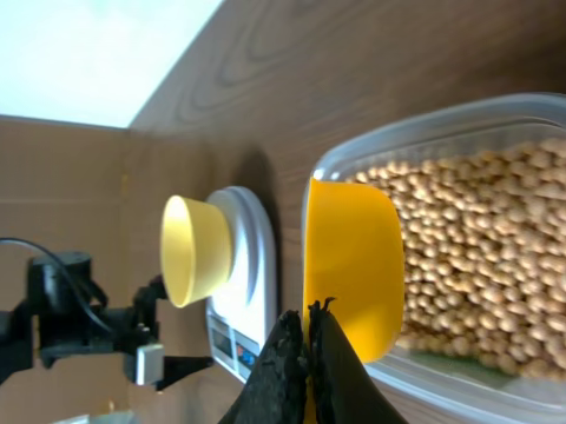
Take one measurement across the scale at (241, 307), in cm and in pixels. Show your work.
Actual size ≈ 21.9 cm
Opposite edges: (241, 187), (241, 379)
Size in the image = 379 - 187 = 192 px
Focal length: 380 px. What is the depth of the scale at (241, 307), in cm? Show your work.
Distance from the camera = focal length × actual size / size in the image = 380 × 21.9 / 192 = 43.3 cm
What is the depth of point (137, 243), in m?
0.98
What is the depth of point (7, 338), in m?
0.42
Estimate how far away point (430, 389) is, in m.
0.16
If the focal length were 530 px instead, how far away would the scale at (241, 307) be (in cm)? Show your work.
Distance from the camera = focal length × actual size / size in the image = 530 × 21.9 / 192 = 60.5 cm
